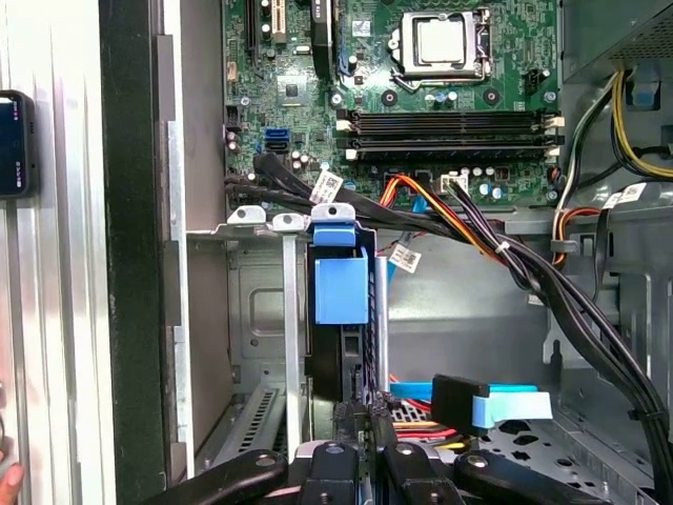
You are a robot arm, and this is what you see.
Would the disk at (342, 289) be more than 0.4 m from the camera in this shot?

No

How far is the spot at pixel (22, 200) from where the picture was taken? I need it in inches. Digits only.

12.6

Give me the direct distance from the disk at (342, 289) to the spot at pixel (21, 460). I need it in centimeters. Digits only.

33.1

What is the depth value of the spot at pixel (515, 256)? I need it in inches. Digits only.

9.9

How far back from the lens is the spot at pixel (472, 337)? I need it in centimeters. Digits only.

32.4

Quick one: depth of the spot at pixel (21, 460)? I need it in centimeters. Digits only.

32.4

